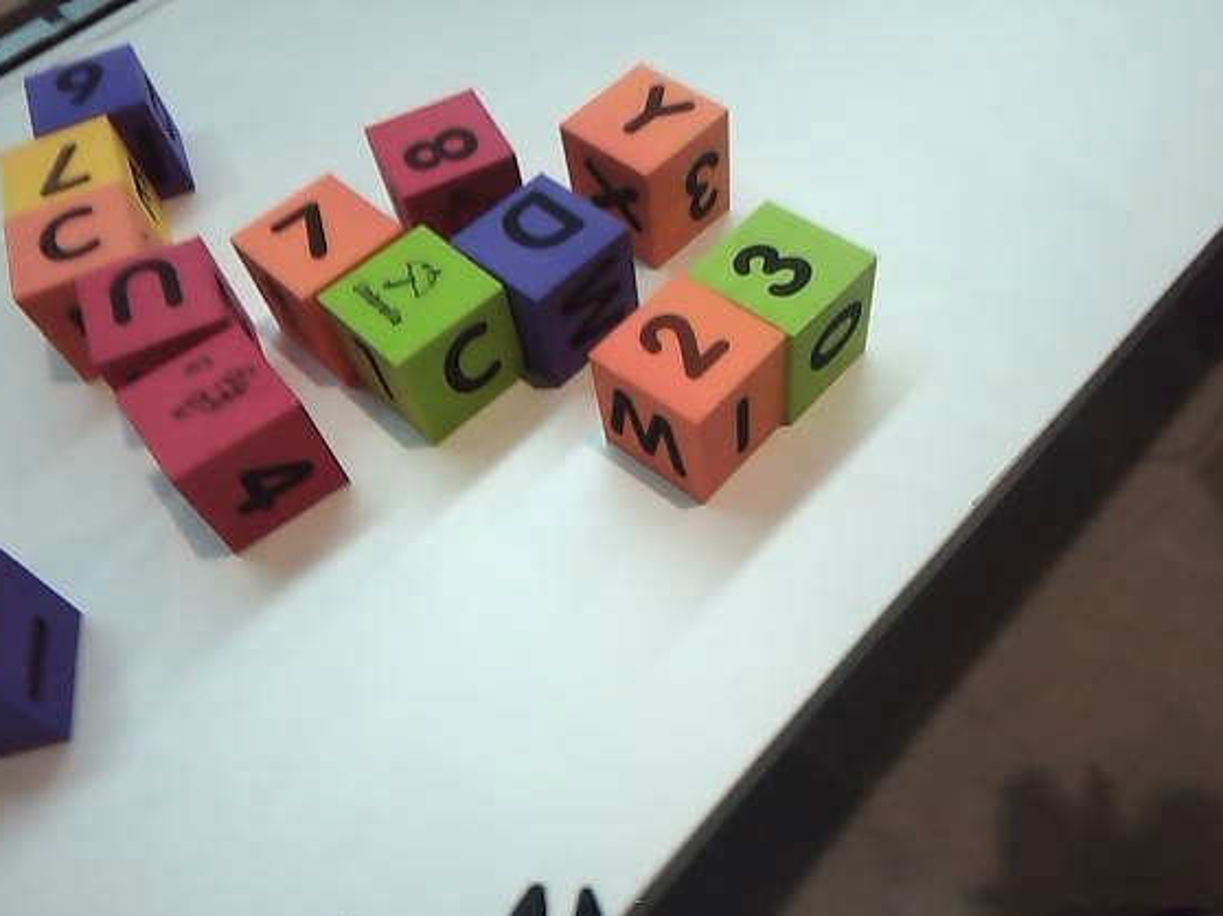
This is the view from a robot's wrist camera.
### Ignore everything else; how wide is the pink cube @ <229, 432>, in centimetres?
~4.9 centimetres.

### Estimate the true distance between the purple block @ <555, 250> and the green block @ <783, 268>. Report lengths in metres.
~0.086 metres.

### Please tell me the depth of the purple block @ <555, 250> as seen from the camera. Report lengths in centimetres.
~37.7 centimetres.

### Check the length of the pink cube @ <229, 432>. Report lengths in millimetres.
~69 millimetres.

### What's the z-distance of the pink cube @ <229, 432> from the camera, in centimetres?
~34.5 centimetres.

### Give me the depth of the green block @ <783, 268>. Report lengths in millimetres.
~363 millimetres.

